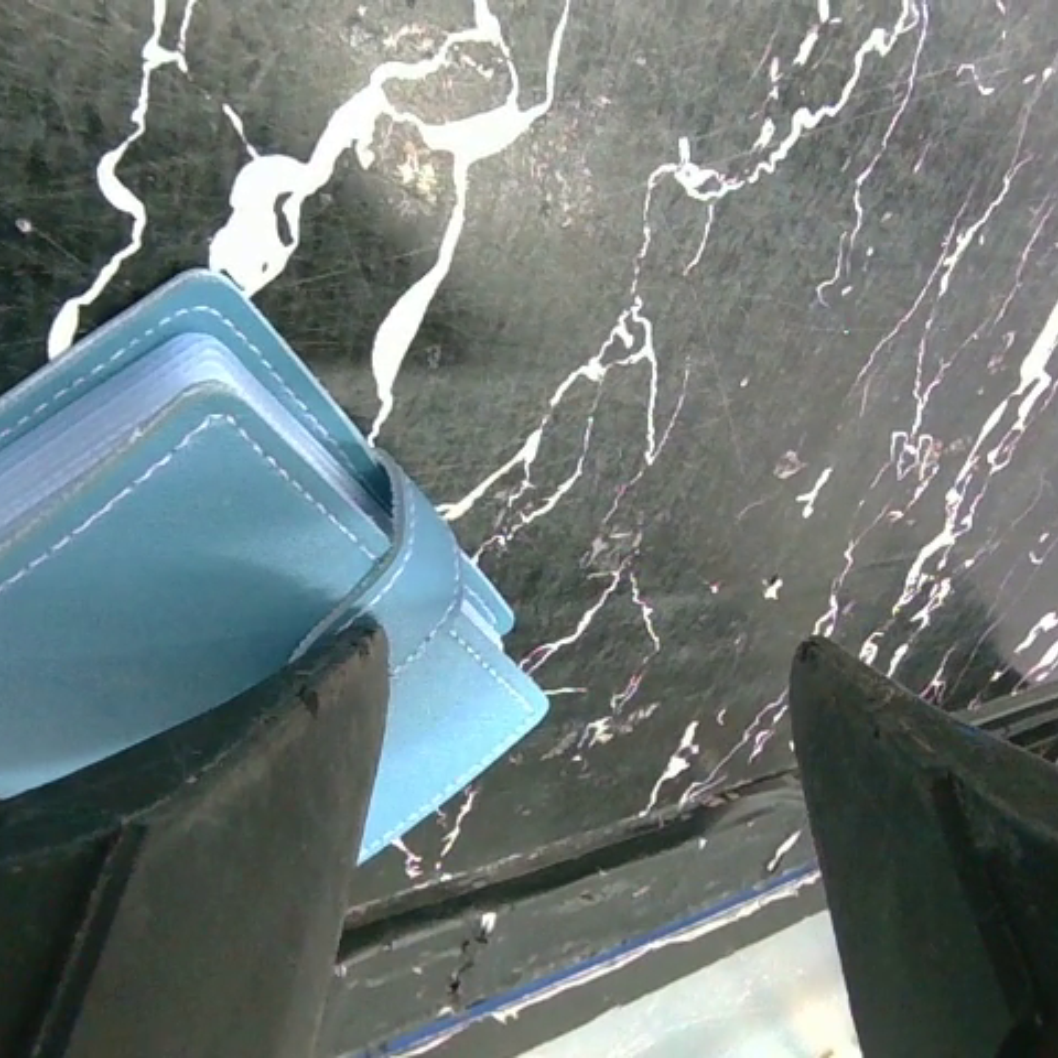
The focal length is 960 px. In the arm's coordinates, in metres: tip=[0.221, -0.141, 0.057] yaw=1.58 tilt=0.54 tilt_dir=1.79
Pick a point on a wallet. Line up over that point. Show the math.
Wallet: at (155, 523)
Spot straight below the gripper: (453, 479)
Offset right in the picture ≈ -0.050 m
Offset up in the picture ≈ 0.037 m (measured parallel to the ground, though from here the point appears below the landing spot)
Picture right, in the arm's axes = (cos(yaw), sin(yaw)) = (cos(1.58), sin(1.58)) = (-0.009, 1.000)
Picture up, in the arm's axes = (-sin(yaw), cos(yaw)) = (-1.000, -0.009)
Move = offset right × picture right + offset up × picture up = -0.050 × (-0.009, 1.000) + 0.037 × (-1.000, -0.009) = (-0.037, -0.050) m
Target = tip + move = (0.221, -0.141) + (-0.037, -0.050) = (0.184, -0.191) m
Length of the move = √((-0.037)² + (-0.050)²) = 0.062 m
Already lined up (within 0.02 m)? 0.062 ≥ 0.02, so no
